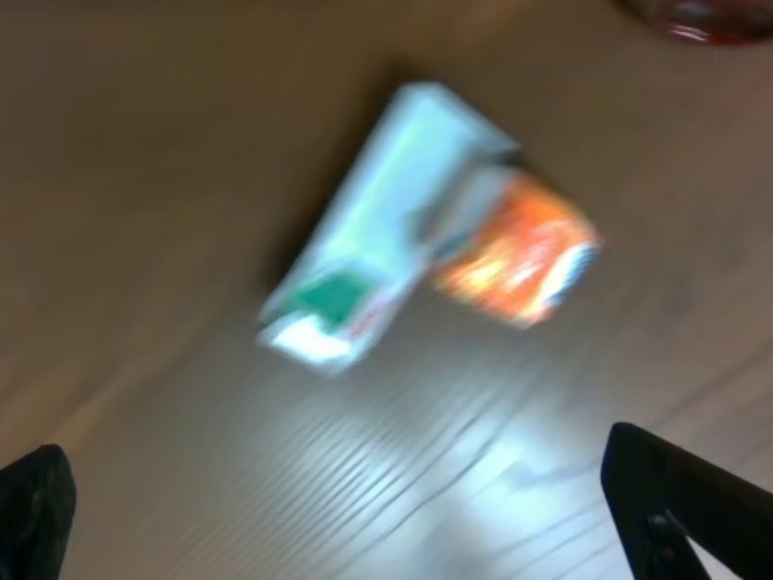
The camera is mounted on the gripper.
[request] To center the gripper on the orange snack packet, go left or right? Format: JSON
[reply] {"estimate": "right"}
[request] What's the depth of the orange snack packet in this frame (centimeters)? Format: JSON
[reply] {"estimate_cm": 24.2}
